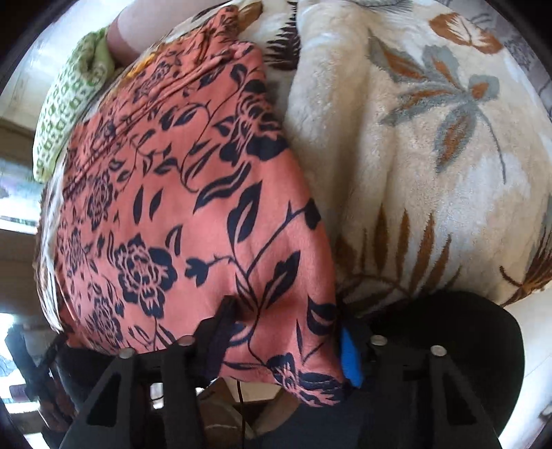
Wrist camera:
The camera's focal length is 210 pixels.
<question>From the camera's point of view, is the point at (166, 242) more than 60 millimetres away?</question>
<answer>yes</answer>
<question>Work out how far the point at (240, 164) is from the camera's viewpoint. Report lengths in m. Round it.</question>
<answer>Approximately 0.11 metres.</answer>
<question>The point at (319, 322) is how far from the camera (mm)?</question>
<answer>93 millimetres or so.</answer>
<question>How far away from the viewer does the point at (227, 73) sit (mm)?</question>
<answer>Somewhere near 124 millimetres.</answer>
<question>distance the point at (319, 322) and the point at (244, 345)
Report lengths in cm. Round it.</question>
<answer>My estimate is 5 centimetres.</answer>
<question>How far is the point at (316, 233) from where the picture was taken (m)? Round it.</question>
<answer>0.09 metres, roughly.</answer>
